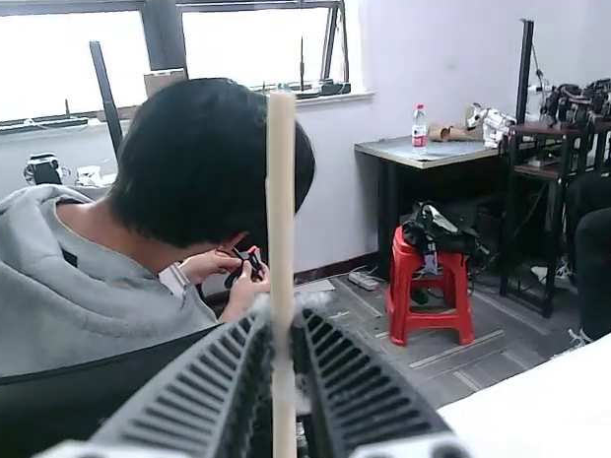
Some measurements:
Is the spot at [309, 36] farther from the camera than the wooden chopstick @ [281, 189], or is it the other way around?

Of the pair the spot at [309, 36] and the wooden chopstick @ [281, 189], the one farther out is the spot at [309, 36].

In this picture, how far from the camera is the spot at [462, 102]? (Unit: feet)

The camera depth at the spot at [462, 102] is 8 feet.

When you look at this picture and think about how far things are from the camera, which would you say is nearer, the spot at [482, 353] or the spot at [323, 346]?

The spot at [482, 353] and the spot at [323, 346] differ in depth, and the closer of them is the spot at [323, 346].

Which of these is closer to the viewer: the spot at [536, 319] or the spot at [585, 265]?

In the depth comparison of the spot at [536, 319] and the spot at [585, 265], the closer one is the spot at [585, 265].

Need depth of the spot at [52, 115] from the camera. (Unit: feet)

The distance from the camera to the spot at [52, 115] is 6 feet.

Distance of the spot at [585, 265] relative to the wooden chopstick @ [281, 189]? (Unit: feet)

The segment joining the wooden chopstick @ [281, 189] and the spot at [585, 265] has a length of 5 feet.

